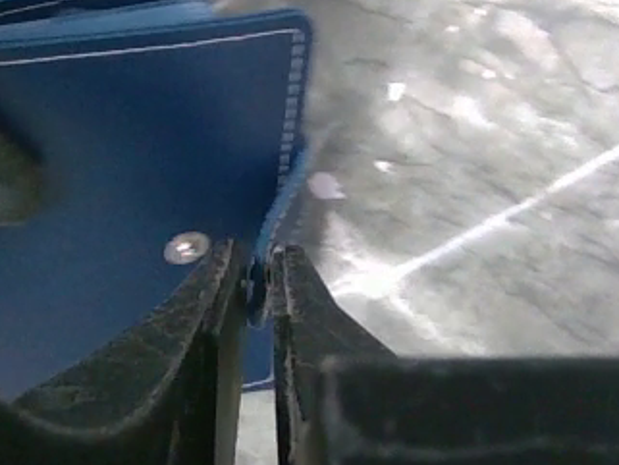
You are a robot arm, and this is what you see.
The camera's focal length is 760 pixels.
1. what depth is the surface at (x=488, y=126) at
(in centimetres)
16.8 centimetres
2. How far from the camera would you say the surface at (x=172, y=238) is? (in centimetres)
15.9 centimetres
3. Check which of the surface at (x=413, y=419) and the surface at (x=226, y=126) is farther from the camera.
The surface at (x=226, y=126)
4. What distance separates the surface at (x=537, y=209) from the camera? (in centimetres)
16.8 centimetres
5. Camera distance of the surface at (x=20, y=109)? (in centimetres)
12.7 centimetres
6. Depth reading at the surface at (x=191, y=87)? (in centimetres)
13.6 centimetres
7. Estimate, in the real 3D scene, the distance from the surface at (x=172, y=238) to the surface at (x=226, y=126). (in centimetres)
2.9 centimetres
